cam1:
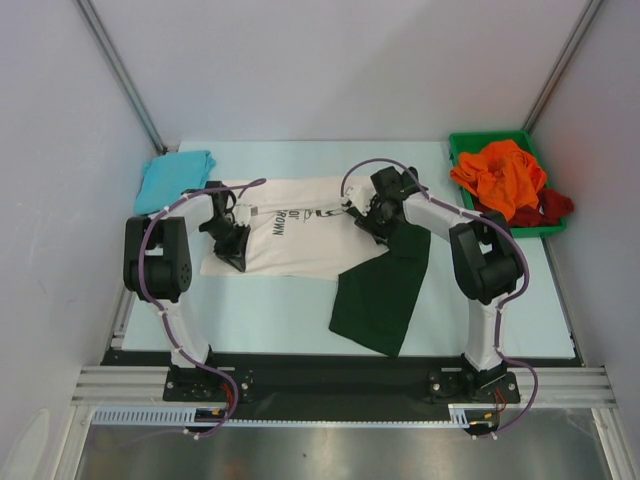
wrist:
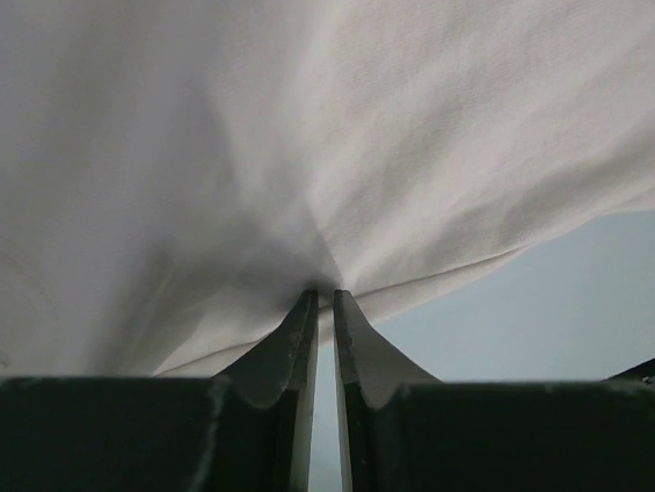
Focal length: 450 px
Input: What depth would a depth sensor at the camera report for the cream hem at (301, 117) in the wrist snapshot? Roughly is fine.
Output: Roughly 10cm.
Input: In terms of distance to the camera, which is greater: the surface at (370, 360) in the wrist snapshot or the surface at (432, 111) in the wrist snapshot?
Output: The surface at (432, 111) in the wrist snapshot.
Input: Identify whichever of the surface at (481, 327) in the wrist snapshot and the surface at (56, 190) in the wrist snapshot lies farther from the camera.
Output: The surface at (481, 327) in the wrist snapshot.
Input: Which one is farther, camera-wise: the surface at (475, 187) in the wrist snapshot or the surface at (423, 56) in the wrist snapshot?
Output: The surface at (475, 187) in the wrist snapshot.
